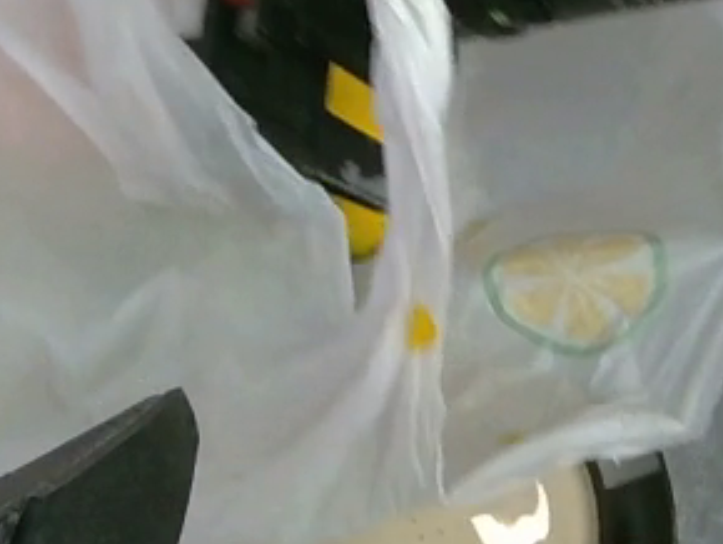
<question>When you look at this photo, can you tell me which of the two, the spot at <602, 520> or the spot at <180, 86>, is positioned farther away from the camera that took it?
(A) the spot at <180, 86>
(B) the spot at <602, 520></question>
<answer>(B)</answer>
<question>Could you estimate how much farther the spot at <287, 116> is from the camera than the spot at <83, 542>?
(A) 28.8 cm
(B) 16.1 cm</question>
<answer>(B)</answer>
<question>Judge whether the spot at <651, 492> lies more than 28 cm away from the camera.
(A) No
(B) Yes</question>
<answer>(B)</answer>
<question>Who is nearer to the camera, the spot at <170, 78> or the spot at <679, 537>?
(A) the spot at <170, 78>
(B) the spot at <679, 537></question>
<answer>(A)</answer>
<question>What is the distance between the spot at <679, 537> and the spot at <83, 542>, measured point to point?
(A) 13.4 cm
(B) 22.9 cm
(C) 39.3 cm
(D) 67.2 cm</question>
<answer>(C)</answer>
